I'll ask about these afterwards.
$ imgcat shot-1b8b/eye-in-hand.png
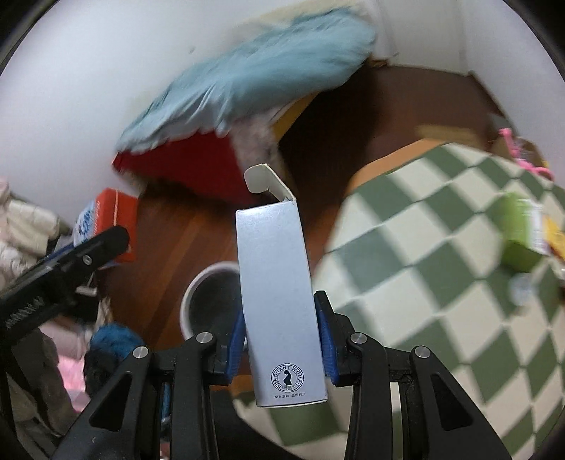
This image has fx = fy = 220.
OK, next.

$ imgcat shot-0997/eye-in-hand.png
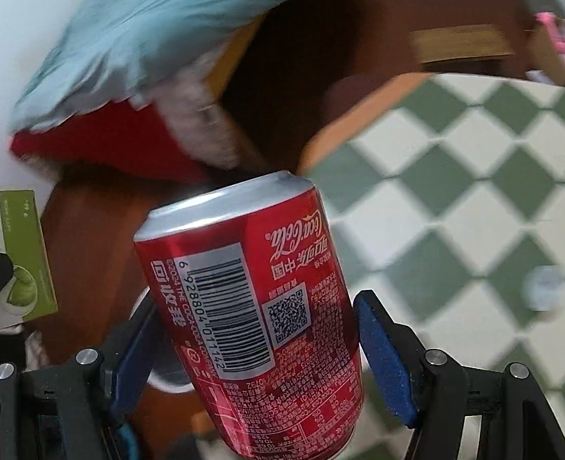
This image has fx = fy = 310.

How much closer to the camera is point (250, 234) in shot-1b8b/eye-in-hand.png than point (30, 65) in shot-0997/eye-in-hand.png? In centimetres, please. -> 111.3 cm
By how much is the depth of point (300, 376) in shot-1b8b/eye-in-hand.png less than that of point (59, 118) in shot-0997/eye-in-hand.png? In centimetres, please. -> 75.4 cm
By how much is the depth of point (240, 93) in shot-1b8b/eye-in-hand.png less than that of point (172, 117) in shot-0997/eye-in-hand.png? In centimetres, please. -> 21.9 cm
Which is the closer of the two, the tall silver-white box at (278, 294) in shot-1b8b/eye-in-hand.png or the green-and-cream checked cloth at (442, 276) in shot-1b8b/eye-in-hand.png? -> the tall silver-white box
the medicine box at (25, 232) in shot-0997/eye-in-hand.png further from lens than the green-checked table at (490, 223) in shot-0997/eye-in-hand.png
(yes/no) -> no
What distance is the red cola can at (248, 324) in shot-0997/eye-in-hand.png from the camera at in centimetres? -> about 8.1 cm
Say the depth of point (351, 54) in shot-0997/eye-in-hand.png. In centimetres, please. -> about 104.3 cm
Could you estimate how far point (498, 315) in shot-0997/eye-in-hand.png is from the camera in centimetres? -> about 23.9 cm
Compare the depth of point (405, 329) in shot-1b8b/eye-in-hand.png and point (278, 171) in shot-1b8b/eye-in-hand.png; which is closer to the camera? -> point (405, 329) in shot-1b8b/eye-in-hand.png
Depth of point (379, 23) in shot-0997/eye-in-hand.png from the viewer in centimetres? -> about 105.8 cm
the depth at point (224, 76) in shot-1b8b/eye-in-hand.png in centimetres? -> about 48.5 cm
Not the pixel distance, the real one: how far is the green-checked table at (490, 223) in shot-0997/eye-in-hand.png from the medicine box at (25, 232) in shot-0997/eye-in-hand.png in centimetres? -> about 42.0 cm
